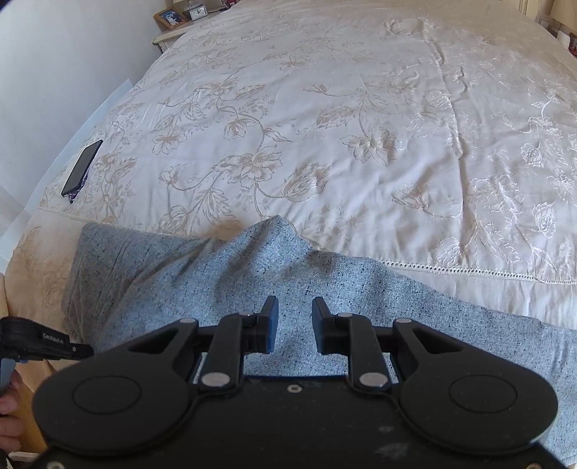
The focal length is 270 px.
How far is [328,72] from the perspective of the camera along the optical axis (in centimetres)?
44.0

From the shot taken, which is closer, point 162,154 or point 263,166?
point 263,166

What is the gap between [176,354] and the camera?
64 mm

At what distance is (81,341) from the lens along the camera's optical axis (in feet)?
0.788

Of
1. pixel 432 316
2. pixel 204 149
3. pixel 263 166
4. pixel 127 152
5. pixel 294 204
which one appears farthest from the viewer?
pixel 127 152

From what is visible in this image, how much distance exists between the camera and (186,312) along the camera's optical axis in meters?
0.229

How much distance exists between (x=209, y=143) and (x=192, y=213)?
0.132m

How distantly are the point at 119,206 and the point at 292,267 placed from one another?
0.308 meters

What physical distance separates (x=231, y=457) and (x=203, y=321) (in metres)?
0.207

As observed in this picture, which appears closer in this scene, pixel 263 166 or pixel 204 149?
pixel 263 166

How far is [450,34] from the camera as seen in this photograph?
0.553m

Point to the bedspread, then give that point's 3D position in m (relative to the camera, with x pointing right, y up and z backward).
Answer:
(324,126), at (0.039, 0.160, -0.358)

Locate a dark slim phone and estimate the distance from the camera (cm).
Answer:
(82, 168), 46.1 cm

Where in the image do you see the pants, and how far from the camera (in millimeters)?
(180, 285), 239 millimeters

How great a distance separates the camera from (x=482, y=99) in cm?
35.9

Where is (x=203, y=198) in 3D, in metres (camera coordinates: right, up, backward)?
(-0.120, 0.052, -0.327)

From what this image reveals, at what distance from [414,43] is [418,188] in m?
0.522

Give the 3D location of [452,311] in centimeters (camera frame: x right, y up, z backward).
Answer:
(13.9, -6.6, -20.6)

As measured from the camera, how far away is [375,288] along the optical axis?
234 millimetres

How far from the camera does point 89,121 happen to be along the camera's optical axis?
39.71 inches
